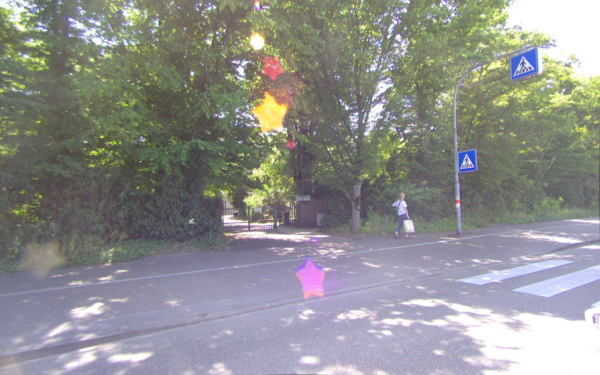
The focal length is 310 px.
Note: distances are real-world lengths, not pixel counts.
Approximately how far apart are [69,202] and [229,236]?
198 inches

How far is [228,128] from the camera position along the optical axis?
979 centimetres

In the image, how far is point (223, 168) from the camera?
11592 mm

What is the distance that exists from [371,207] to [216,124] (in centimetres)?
999

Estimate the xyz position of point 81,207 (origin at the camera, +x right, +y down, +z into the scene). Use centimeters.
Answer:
(-598, 47, 833)

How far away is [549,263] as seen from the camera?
7011 millimetres

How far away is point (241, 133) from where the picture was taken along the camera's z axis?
417 inches

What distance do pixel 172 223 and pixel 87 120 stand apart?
348 cm

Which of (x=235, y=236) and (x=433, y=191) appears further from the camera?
(x=433, y=191)

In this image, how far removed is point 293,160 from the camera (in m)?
21.3

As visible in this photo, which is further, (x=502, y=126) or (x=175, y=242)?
(x=502, y=126)

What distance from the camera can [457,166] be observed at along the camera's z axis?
11947 mm

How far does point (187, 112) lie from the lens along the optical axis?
30.0 feet

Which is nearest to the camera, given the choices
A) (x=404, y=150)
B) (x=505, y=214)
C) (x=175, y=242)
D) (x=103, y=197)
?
(x=175, y=242)

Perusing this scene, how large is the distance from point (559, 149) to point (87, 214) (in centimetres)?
2906

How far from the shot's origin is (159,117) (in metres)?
11.2

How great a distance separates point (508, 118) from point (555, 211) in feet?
26.1

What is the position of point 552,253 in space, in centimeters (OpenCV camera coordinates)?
(699, 171, 859)

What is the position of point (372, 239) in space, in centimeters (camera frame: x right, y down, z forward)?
(236, 162, 1035)

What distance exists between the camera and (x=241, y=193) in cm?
3635

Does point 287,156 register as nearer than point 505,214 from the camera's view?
No

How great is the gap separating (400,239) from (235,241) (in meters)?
5.58

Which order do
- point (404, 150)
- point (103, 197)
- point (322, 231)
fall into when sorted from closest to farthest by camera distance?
point (103, 197) < point (322, 231) < point (404, 150)
